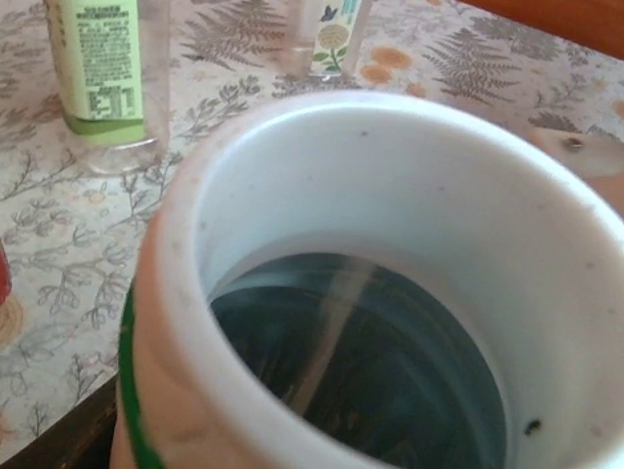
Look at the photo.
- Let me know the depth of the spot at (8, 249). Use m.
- about 0.268 metres
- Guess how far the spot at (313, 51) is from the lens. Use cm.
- about 41.3 centimetres
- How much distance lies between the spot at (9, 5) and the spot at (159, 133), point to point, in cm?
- about 25.4 centimetres
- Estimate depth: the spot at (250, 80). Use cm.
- about 42.1 centimetres
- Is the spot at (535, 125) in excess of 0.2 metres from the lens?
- yes
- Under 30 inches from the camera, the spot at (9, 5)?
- yes
